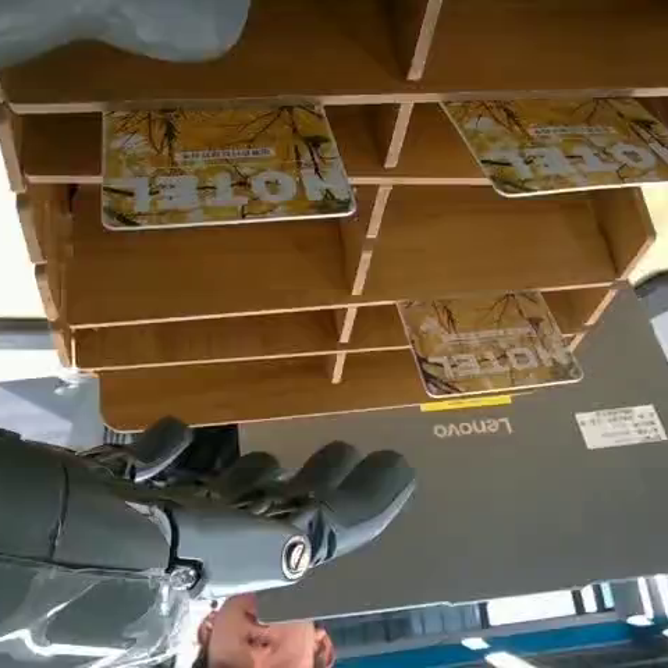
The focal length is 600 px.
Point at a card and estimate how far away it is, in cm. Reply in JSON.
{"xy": [231, 166], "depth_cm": 13.7}
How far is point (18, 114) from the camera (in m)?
0.152
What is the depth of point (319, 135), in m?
0.144
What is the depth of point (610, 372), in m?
0.476
